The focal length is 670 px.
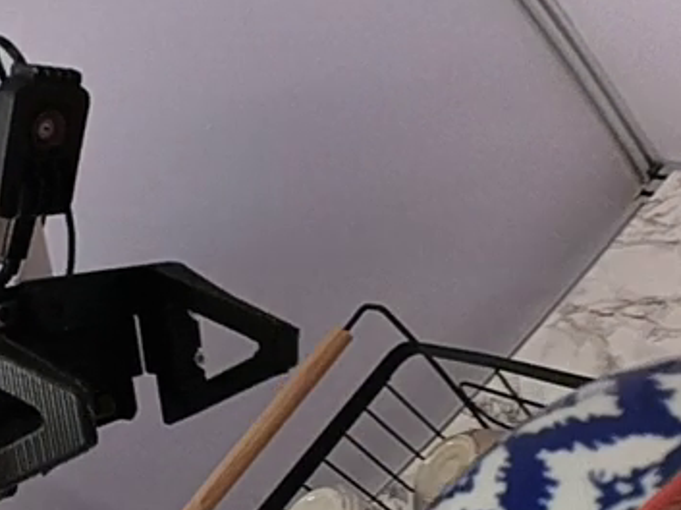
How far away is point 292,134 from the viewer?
643mm

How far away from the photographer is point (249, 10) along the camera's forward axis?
613mm

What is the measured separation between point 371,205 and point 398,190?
34mm

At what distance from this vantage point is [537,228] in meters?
0.749

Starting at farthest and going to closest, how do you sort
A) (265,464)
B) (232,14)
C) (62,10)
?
1. (265,464)
2. (232,14)
3. (62,10)

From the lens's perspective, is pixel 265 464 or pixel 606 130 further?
pixel 606 130

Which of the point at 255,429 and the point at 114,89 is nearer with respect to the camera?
the point at 255,429

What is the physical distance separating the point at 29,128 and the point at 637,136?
71.7cm

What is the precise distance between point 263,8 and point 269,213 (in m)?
0.202

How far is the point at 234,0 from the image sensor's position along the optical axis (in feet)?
1.992

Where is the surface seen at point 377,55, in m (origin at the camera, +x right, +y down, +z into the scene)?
(0.038, -0.204, 0.660)

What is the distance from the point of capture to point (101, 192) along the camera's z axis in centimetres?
59.0

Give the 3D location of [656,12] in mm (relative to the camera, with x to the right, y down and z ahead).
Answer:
(303, -235, 563)

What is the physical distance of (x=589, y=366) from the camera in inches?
22.73

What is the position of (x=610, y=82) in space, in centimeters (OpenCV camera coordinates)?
(31.4, -20.4, 71.8)

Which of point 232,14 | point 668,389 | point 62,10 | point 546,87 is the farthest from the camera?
point 546,87

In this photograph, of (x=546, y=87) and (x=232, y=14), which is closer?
(x=232, y=14)

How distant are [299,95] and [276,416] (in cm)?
31.3

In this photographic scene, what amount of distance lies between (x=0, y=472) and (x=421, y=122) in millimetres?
592

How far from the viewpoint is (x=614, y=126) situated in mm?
747

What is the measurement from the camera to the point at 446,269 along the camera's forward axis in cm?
71.6

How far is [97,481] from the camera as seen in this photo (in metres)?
0.615

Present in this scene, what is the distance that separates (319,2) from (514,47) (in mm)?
230
